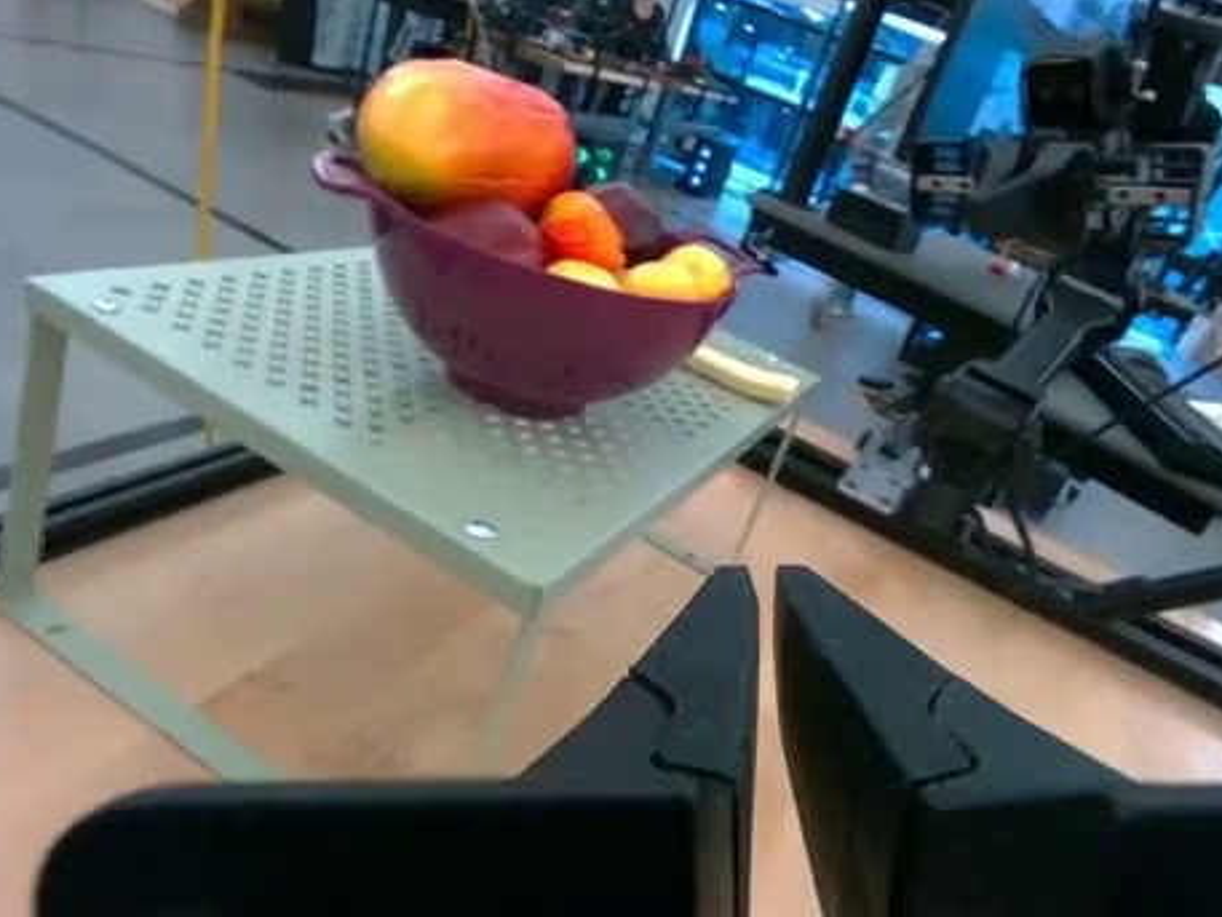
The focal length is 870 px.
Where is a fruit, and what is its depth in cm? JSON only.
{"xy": [466, 137], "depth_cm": 30.9}
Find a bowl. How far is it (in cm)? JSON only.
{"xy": [549, 343], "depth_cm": 30.3}
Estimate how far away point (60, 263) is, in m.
2.52
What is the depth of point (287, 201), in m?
3.65
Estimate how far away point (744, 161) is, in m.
4.77
